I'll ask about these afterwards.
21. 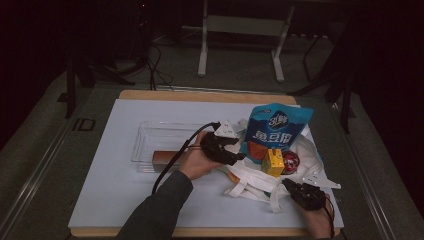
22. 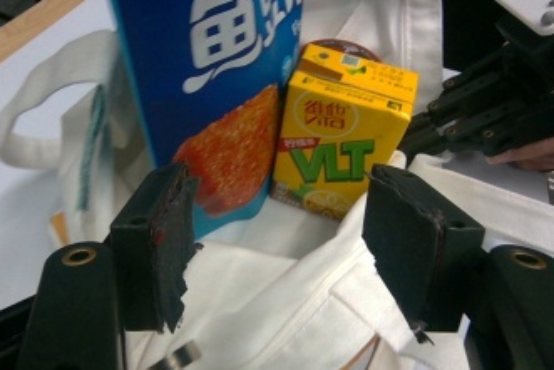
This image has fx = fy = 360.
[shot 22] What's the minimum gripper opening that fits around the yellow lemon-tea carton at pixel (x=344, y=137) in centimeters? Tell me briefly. I'd put it at 6.1 centimetres.
